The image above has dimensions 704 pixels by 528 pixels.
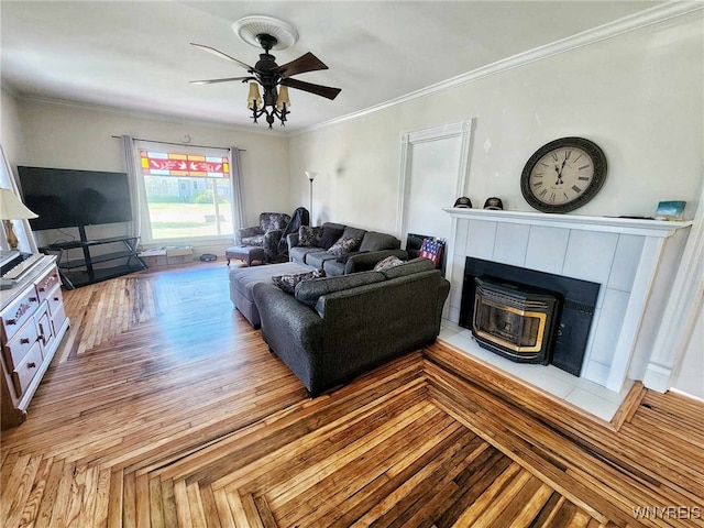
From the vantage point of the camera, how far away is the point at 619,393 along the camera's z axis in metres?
2.23

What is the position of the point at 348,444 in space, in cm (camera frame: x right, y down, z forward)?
(-2, 110, 175)

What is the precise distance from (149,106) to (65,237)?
2531 millimetres

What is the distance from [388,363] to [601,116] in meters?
2.68

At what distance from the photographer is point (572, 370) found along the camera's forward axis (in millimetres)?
2465

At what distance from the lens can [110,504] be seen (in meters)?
1.39

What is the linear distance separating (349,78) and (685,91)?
281cm

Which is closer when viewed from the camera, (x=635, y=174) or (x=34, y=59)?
(x=635, y=174)

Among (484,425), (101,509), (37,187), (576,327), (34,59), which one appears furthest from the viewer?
(37,187)

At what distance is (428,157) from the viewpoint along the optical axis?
148 inches

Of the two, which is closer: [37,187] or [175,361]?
[175,361]

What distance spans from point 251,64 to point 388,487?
12.3 ft

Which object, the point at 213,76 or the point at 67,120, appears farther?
the point at 67,120

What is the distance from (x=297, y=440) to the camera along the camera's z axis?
69.7 inches

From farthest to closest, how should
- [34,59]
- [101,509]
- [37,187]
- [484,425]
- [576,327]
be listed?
[37,187]
[34,59]
[576,327]
[484,425]
[101,509]

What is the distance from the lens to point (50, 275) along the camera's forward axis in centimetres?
268

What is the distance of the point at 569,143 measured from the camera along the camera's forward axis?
2.46 m

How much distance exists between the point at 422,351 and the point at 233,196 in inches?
206

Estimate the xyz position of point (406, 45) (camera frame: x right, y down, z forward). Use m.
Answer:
(0.47, -1.90, 2.51)

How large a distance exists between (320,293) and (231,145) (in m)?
5.34

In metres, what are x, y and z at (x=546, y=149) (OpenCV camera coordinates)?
(1.75, -1.04, 2.60)

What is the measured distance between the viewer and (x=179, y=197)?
19.1 ft

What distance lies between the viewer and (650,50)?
2.07 m
